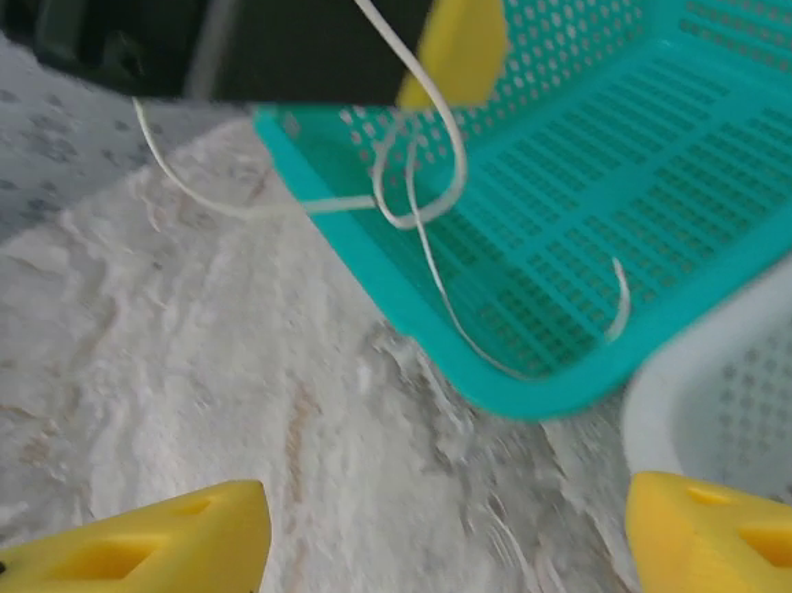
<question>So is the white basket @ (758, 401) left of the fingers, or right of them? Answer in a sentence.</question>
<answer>Aligning the TCP with the white basket @ (758, 401) requires a shift to the right.</answer>
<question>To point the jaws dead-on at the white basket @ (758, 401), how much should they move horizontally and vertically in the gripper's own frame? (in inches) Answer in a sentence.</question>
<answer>The alignment correction needed for the white basket @ (758, 401) in the gripper's frame is 4.6 in right and 1.8 in down.</answer>
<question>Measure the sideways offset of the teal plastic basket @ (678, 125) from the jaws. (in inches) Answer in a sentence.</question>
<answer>The side-to-side move that centers the gripper on the teal plastic basket @ (678, 125) is 6.5 in right.</answer>
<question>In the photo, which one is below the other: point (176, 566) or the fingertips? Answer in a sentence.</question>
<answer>In the photo, point (176, 566) is below the fingertips.</answer>
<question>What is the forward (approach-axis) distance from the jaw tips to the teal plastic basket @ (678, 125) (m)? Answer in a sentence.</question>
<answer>The gripper's remaining advance to be level with the teal plastic basket @ (678, 125) is 0.316 m.</answer>
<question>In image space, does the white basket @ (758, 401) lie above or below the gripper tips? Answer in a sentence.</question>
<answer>In the picture, the white basket @ (758, 401) is above the gripper tips.</answer>
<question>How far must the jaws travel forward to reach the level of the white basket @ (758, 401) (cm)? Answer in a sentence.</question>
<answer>In the gripper's forward direction, the gap from the tips to the white basket @ (758, 401) measures 9.2 cm.</answer>
